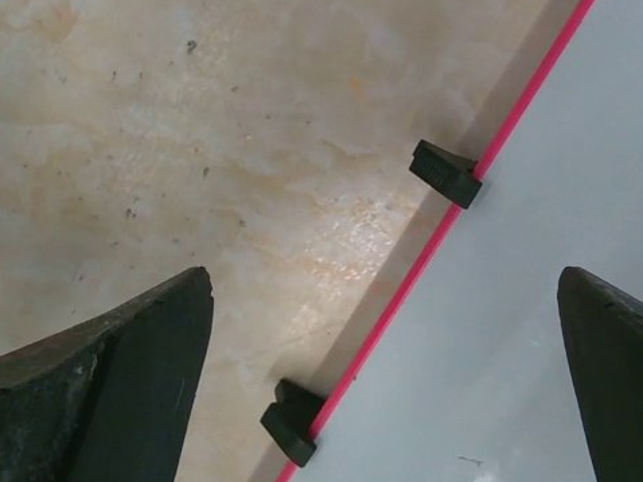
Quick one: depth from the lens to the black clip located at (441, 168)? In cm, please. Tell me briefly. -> I'd say 24.3cm.
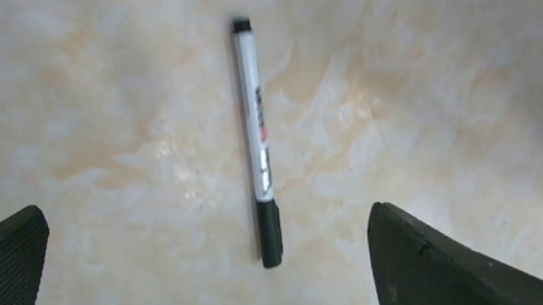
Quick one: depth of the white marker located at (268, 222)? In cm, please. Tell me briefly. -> I'd say 31.4cm.
